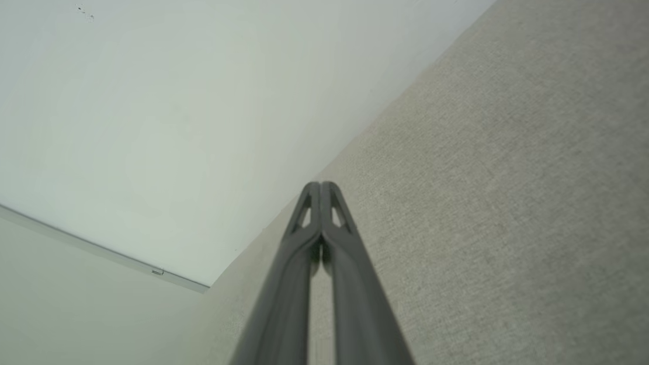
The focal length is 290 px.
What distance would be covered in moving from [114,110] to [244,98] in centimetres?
30.7

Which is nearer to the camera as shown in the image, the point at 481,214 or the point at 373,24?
the point at 481,214

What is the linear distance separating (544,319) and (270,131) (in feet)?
1.935

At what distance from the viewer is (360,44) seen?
0.538m

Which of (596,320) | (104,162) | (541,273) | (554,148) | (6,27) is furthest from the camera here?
(104,162)

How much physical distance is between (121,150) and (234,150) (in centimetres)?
28.7

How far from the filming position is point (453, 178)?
0.743 feet

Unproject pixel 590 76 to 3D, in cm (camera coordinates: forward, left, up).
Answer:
(18.1, -17.3, 6.9)

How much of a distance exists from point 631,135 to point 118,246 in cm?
115.8

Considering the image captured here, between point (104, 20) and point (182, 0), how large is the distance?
166 millimetres

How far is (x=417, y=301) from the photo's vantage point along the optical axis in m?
0.197

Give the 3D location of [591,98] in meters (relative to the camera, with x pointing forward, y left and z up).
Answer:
(0.173, -0.166, 0.052)

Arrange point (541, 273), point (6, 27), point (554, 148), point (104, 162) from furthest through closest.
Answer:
point (104, 162), point (6, 27), point (554, 148), point (541, 273)

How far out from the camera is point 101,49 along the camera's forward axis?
0.545m

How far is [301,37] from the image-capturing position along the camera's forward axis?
53.3 centimetres

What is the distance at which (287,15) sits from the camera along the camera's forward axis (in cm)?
51.1

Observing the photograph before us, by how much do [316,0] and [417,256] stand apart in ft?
1.573

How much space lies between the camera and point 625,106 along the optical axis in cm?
15.6

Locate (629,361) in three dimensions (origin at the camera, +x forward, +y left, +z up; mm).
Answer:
(112, -124, -73)

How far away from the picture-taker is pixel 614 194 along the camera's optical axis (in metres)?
0.142

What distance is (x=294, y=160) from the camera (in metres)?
0.698

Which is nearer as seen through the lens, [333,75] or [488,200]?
[488,200]

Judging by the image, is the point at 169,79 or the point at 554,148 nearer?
the point at 554,148
